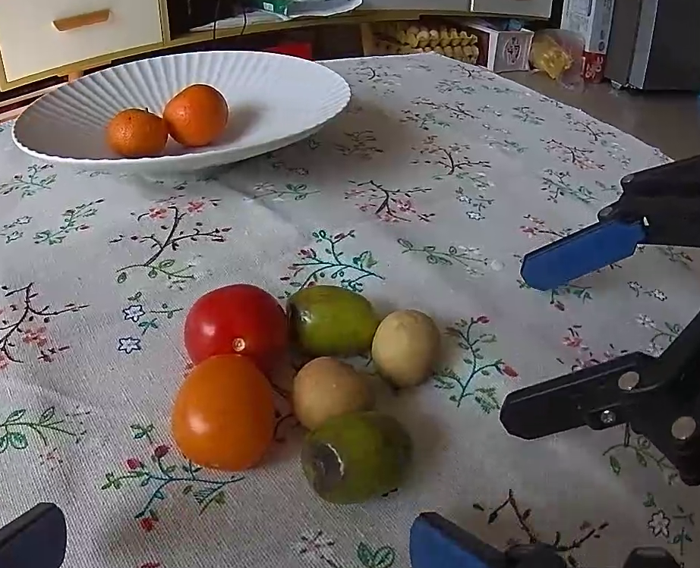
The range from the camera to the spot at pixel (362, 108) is 0.45 m.
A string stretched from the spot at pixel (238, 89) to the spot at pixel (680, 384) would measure 0.35 m.
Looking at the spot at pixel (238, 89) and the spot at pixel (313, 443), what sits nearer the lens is the spot at pixel (313, 443).
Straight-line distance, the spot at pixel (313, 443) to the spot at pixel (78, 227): 0.19 m.
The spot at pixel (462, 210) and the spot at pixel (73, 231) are 0.21 m apart.
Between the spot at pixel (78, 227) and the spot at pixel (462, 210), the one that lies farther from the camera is the spot at pixel (462, 210).
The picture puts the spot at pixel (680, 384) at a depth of 0.13 m.
